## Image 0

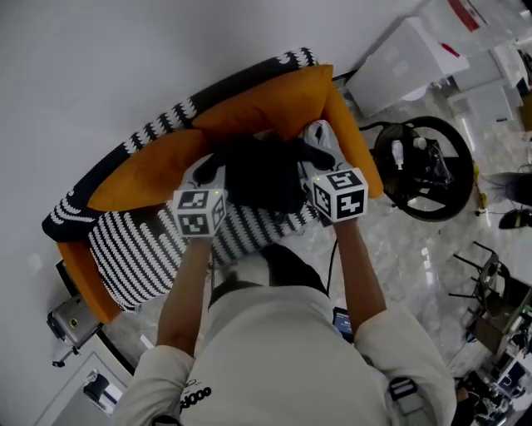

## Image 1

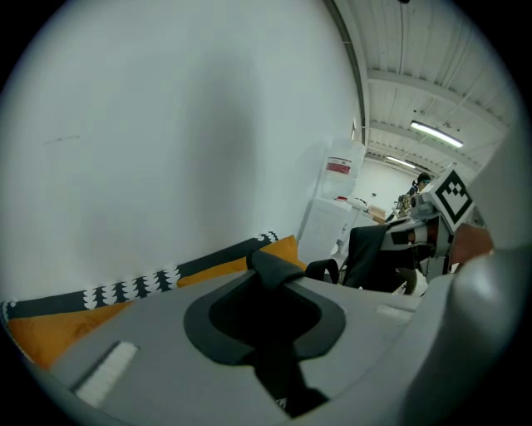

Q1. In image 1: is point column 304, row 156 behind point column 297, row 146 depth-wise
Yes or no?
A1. yes

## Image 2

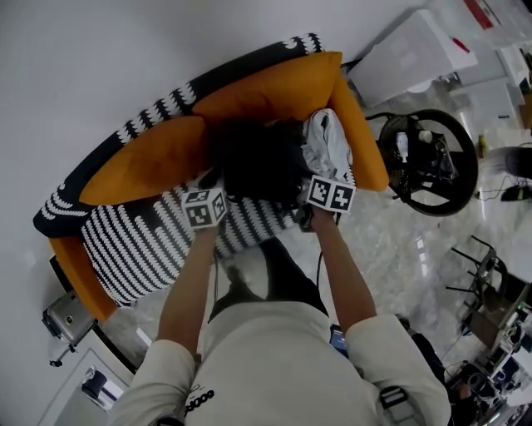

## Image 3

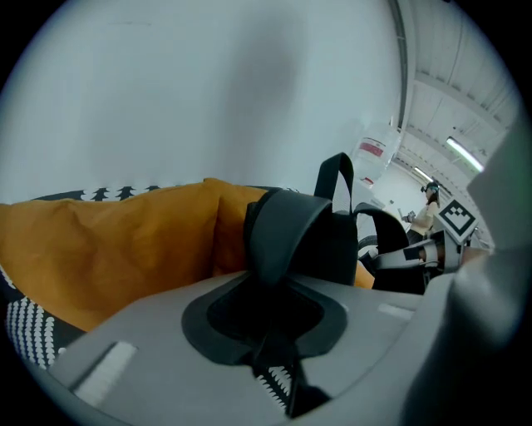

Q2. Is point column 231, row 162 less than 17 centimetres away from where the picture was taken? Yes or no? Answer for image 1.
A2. no

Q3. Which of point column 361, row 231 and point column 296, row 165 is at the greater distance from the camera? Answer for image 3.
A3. point column 361, row 231

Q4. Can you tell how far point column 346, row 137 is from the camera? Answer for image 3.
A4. 67.7 centimetres

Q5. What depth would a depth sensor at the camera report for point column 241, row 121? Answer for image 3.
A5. 30.6 centimetres

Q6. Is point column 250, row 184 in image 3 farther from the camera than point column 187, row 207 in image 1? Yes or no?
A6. yes

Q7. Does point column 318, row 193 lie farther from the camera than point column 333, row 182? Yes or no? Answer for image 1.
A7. yes

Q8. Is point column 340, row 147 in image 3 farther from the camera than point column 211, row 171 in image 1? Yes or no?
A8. yes

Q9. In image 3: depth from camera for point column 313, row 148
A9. 55.6 centimetres

